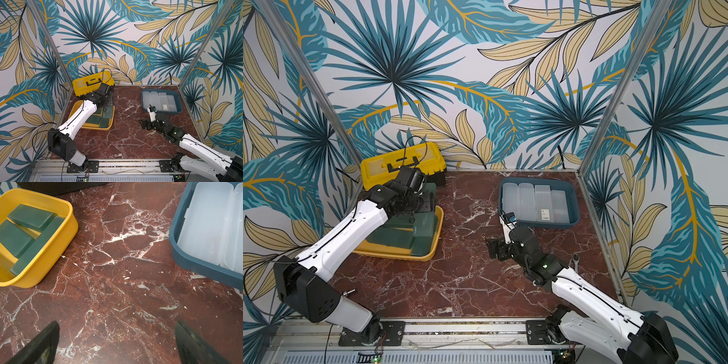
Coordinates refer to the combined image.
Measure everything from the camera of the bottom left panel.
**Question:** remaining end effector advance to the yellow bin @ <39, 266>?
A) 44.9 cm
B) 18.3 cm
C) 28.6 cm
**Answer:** B) 18.3 cm

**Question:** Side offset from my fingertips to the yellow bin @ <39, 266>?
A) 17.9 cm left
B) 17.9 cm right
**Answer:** A) 17.9 cm left

